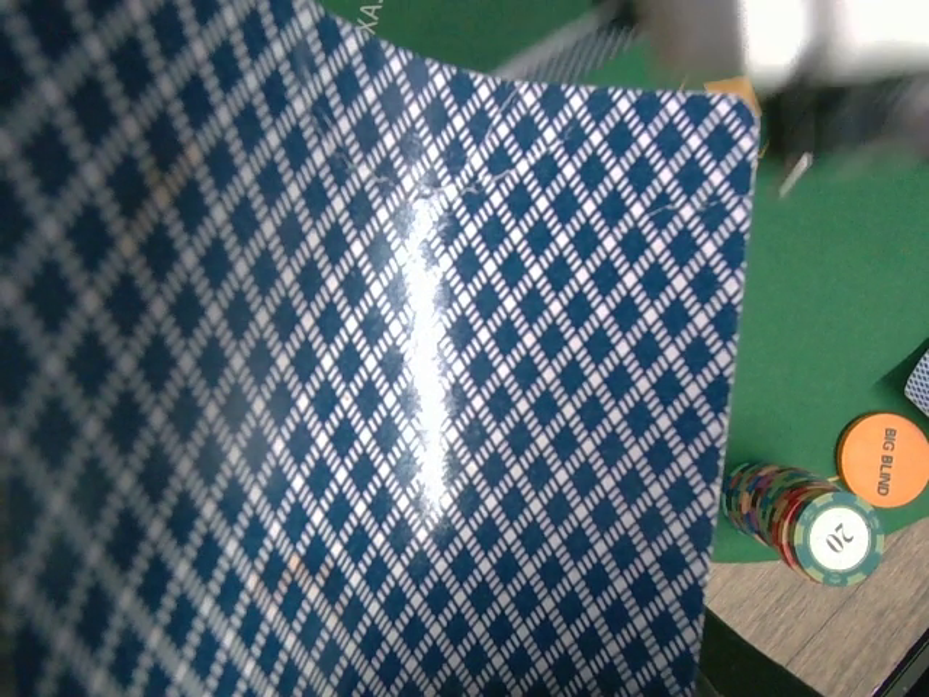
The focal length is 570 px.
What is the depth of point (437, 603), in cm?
5.2
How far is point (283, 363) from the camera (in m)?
0.050
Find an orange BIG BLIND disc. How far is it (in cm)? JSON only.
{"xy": [881, 453], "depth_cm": 29.1}
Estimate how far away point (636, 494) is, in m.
0.053
